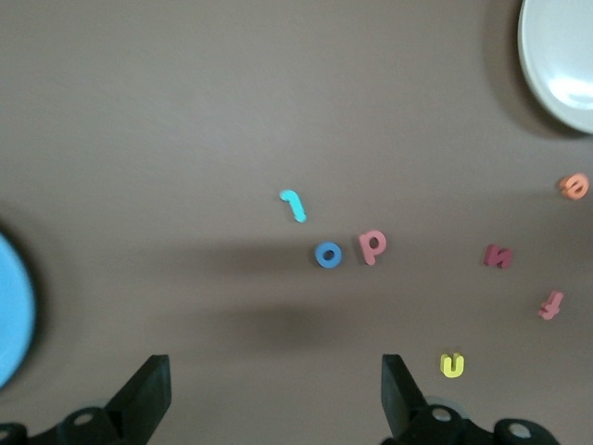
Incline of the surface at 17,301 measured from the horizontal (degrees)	29°
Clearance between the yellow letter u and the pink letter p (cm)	13.2 centimetres
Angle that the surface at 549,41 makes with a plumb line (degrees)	85°
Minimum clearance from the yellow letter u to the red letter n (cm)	10.0 centimetres
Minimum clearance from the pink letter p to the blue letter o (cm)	2.0 centimetres
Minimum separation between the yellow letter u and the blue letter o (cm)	15.7 centimetres
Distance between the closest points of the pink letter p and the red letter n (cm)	11.1 centimetres
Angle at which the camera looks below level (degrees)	81°
